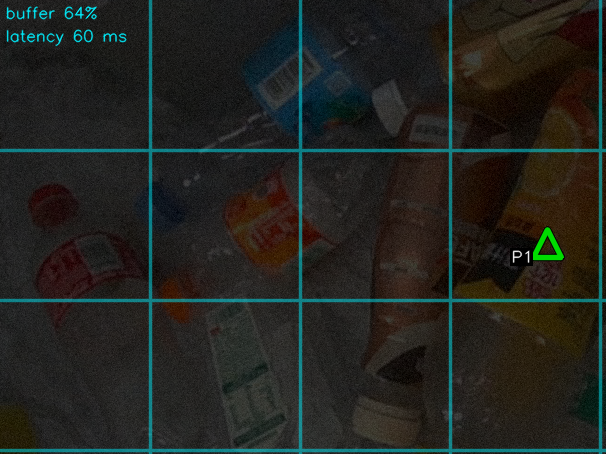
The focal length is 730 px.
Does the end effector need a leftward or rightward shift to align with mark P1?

right

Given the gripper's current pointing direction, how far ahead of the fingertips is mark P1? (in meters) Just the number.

0.198

